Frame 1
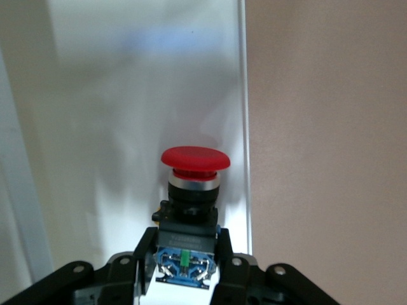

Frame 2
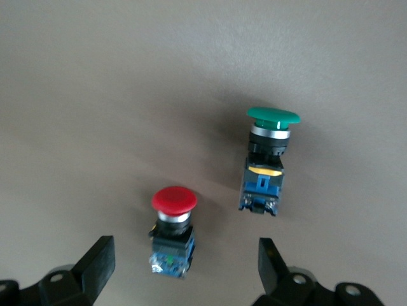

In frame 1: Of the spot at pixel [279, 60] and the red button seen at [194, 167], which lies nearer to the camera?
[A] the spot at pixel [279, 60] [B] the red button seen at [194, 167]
[B] the red button seen at [194, 167]
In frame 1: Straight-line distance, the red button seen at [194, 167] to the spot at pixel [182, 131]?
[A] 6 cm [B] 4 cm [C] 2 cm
[B] 4 cm
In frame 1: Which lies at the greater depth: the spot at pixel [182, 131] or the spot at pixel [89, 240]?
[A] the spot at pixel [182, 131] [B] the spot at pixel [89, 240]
[B] the spot at pixel [89, 240]
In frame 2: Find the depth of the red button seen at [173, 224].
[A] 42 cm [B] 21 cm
[B] 21 cm
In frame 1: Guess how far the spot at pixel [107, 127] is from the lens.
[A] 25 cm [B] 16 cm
[B] 16 cm
